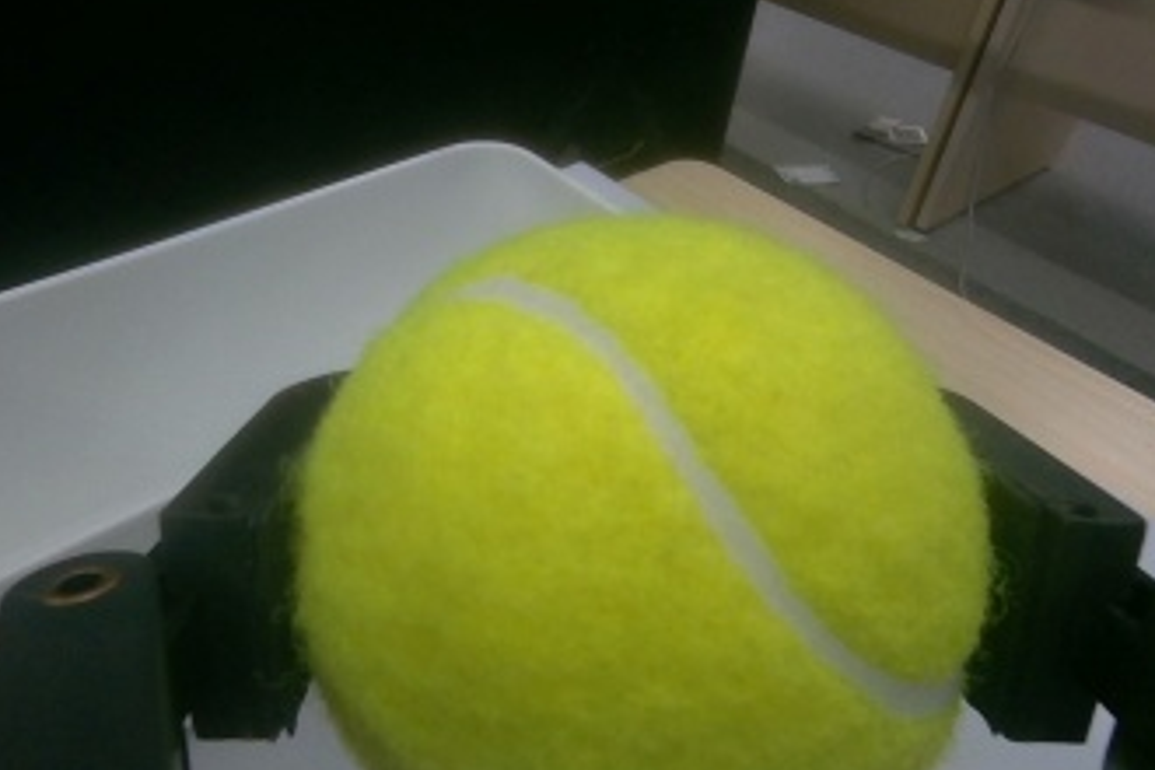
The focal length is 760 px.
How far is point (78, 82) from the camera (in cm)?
98.3
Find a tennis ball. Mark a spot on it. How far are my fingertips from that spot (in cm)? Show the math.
Where the fingertips would meet: at (604, 411), depth ≈ 11.2 cm
Tennis ball: at (645, 551), depth ≈ 5.4 cm
Ahead = object depth - fingertip depth = 5.4 - 11.2 = -5.8 cm
Right of the fingertips ≈ -0.2 cm
Down from the fingertips ≈ 0.7 cm
Straight-line distance = √(ahead² + right² + down²) = √((-5.8)² + (-0.2)² + 0.7²) = 5.8 cm
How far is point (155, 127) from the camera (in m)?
1.077
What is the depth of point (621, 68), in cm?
139.0
